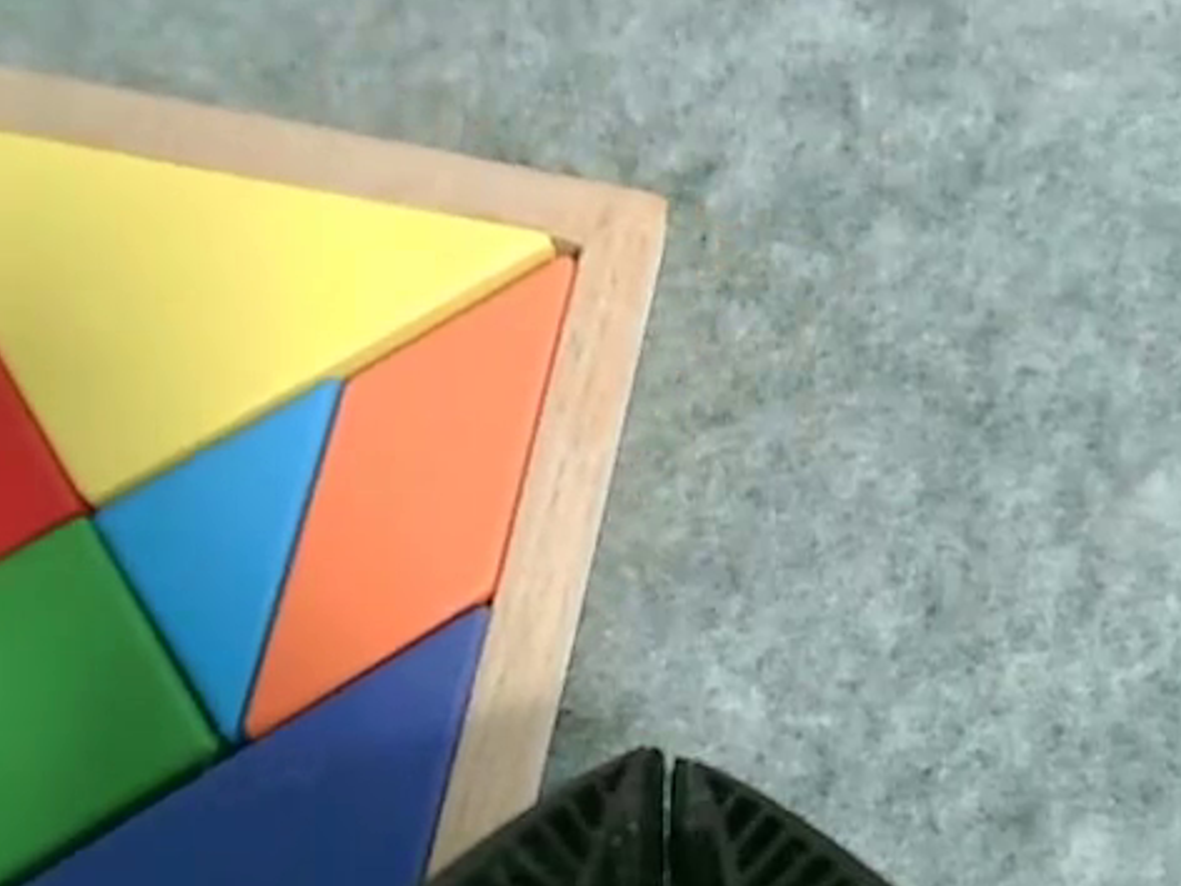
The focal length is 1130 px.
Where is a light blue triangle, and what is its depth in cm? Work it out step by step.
Position in the image: (201, 539)
Opposite edges: (103, 509), (288, 562)
Span in pixels = sqrt((288 - 103)^2 + (562 - 509)^2) = 192 px
Real span ≈ 2.4 cm
Depth = focal length * real span / span in pixels = 1130 * 2.4 / 192 = 14.1 cm
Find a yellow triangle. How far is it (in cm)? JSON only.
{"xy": [156, 301], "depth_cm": 14.9}
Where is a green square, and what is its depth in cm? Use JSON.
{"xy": [56, 714], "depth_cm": 13.4}
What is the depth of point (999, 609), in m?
0.153
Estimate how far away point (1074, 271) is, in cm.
16.7
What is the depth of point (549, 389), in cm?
15.1
